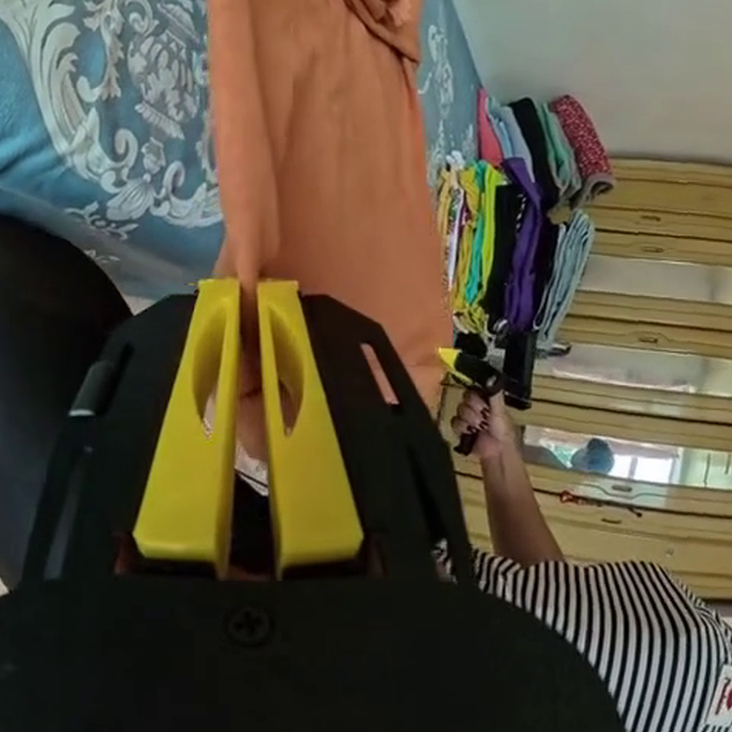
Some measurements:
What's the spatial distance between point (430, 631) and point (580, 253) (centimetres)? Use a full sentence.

Point (580, 253) lies at a distance from point (430, 631) of about 160.9 cm.

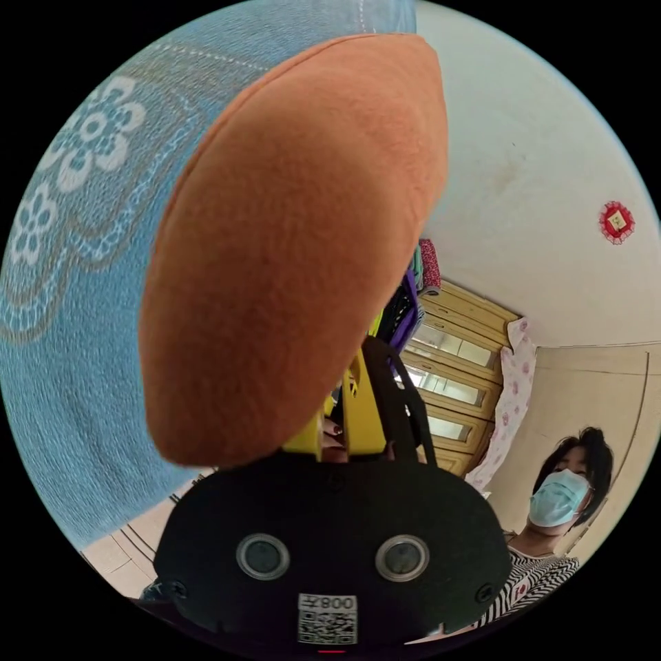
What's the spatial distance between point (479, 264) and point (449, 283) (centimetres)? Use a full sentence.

Point (449, 283) lies at a distance from point (479, 264) of about 49.3 cm.

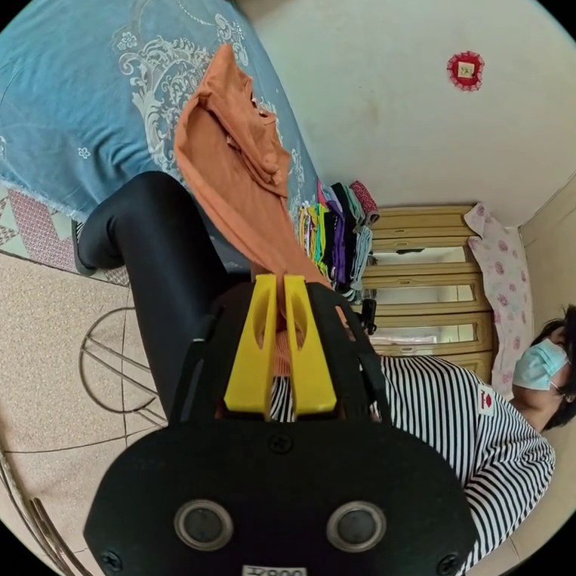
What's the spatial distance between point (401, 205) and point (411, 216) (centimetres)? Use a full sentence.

Point (411, 216) lies at a distance from point (401, 205) of about 19.8 cm.

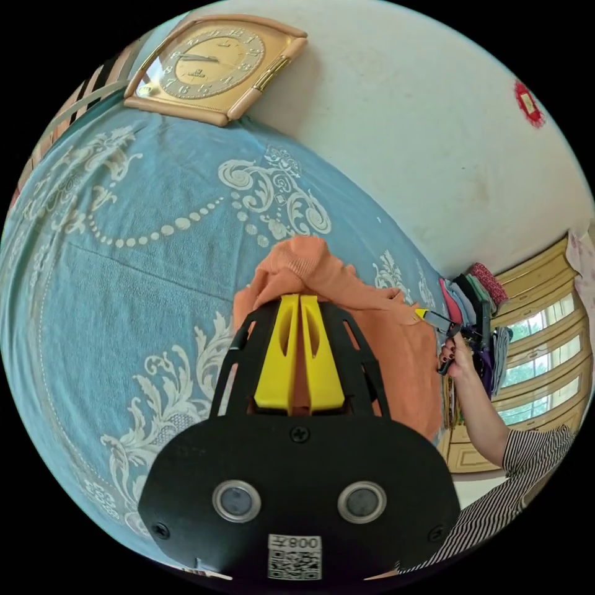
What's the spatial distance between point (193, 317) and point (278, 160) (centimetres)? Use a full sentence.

Point (278, 160) lies at a distance from point (193, 317) of about 42.0 cm.

